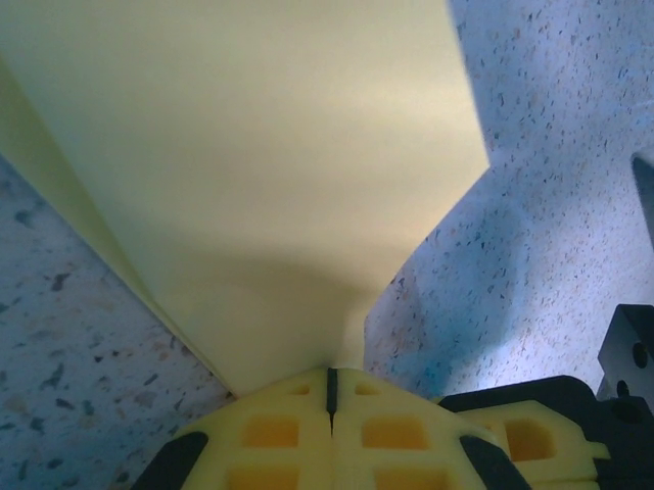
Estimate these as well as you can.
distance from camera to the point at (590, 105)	17 cm
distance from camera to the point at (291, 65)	7 cm
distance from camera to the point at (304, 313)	8 cm
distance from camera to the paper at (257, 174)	7 cm
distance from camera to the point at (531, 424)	10 cm
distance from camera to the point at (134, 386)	6 cm
